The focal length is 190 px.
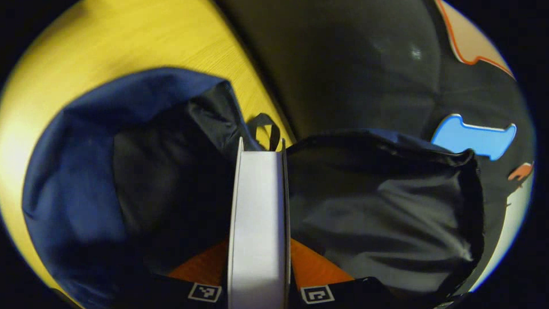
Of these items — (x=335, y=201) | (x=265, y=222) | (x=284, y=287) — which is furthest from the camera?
(x=335, y=201)

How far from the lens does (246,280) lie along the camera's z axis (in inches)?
3.24

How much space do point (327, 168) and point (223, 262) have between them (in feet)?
0.54

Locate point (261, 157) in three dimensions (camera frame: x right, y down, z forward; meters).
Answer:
(-0.011, 0.002, 0.145)

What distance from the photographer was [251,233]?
10.6 cm

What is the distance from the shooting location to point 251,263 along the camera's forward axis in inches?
3.57

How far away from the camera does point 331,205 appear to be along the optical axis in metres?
0.19

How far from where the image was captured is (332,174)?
8.20 inches

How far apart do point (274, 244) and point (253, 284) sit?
0.03 metres

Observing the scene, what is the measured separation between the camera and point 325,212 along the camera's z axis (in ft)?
0.61

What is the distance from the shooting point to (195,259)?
0.09m

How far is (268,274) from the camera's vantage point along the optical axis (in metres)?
0.09

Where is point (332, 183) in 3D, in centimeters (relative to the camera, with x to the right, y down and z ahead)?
(6.8, 3.8, 20.4)

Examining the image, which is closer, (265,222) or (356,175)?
(265,222)

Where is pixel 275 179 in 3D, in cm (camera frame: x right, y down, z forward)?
(0.1, 2.1, 13.3)

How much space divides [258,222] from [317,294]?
0.07 metres

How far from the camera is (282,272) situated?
8.7cm

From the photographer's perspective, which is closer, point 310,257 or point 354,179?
point 310,257

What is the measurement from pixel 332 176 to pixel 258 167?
10.7 cm

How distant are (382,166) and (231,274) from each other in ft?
0.65

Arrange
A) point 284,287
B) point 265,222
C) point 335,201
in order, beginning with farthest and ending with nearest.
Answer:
1. point 335,201
2. point 265,222
3. point 284,287

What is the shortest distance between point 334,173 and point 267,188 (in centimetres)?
11.1
